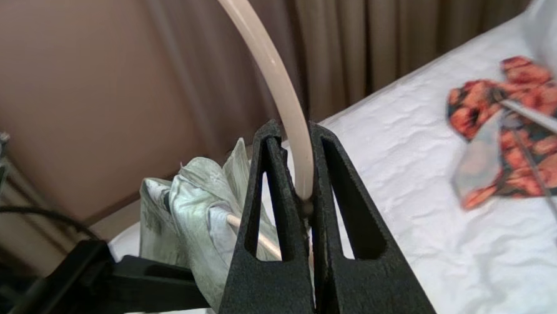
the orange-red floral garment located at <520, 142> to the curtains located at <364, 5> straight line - 3.4 feet
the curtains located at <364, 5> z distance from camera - 5.7 feet
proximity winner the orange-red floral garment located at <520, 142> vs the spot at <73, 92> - the orange-red floral garment located at <520, 142>
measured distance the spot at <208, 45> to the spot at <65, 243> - 3.5 feet
